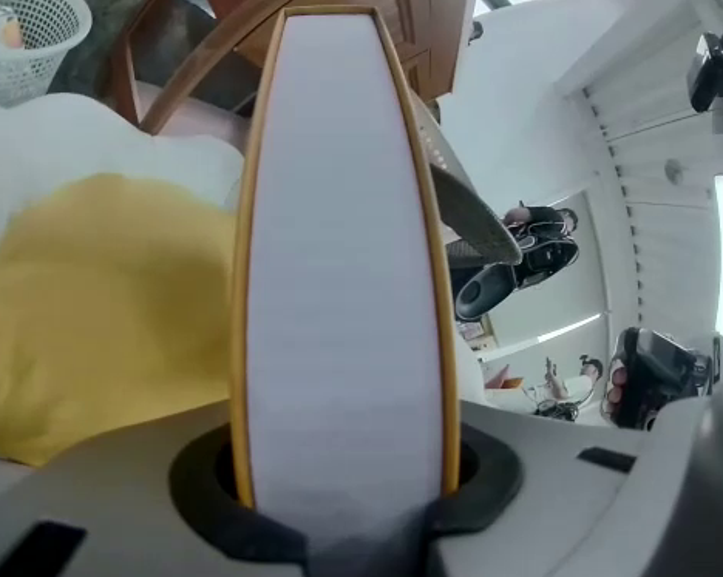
How far away does point (532, 199) sit from the point where this was shot? 236 centimeters
How far off is point (515, 192) from whoever took this picture? 238 centimeters
I want to know how far point (266, 164) is from the camera. 6 centimeters
What's the depth to point (507, 242)? 42 centimeters
Report the depth value at point (544, 334). 287 centimeters
